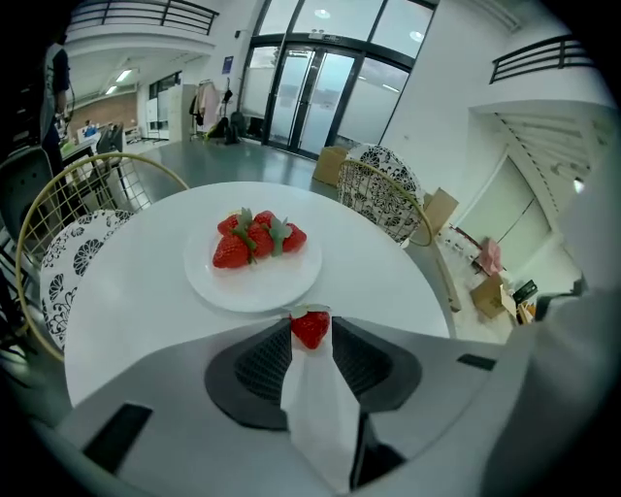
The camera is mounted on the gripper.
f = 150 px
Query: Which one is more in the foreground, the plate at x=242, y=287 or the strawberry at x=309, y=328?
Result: I'd say the strawberry.
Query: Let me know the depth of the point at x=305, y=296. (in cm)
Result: About 14.1 cm from the camera.
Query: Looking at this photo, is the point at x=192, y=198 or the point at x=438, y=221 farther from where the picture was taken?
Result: It's the point at x=438, y=221.
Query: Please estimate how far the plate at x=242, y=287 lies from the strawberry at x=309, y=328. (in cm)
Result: That's roughly 6.8 cm.
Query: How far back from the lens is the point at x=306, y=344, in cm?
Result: 10.2 cm or so.
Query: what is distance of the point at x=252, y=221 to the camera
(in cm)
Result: That's 15.1 cm.
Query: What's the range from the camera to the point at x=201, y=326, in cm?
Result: Somewhere near 9.4 cm.
